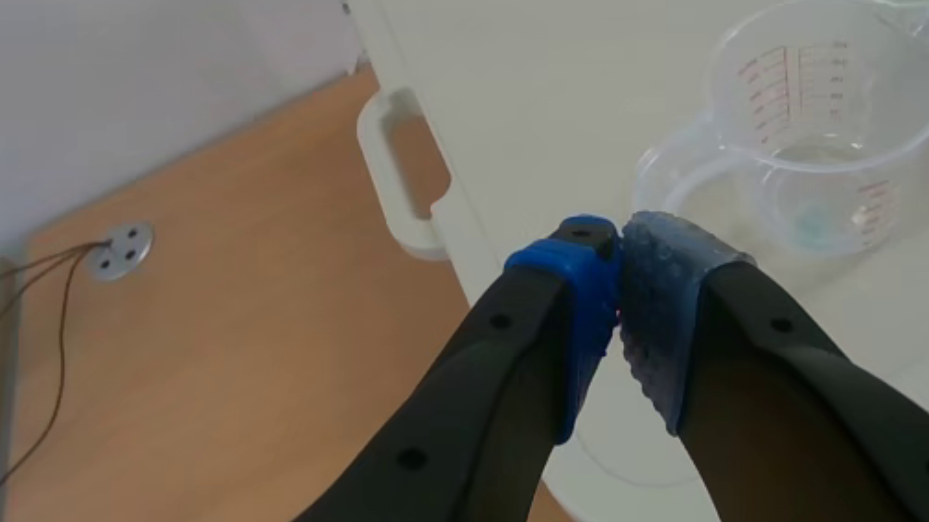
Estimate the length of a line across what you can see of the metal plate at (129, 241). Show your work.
Actual span ≈ 7.4 cm
Edge pixels: (94, 276), (148, 223)
Apparent span = √((148 − 94)² + (276 − 223)²) = 76 px
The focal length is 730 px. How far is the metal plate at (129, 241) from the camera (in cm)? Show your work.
Distance = focal length × actual span ÷ apparent span = 730 × 7.4 ÷ 76 = 71.1 cm
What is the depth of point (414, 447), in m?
0.061
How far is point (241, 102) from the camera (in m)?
0.815
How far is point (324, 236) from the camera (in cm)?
69.6
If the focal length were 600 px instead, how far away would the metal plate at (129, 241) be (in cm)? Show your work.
Distance = focal length × actual span ÷ apparent span = 600 × 7.4 ÷ 76 = 58.4 cm
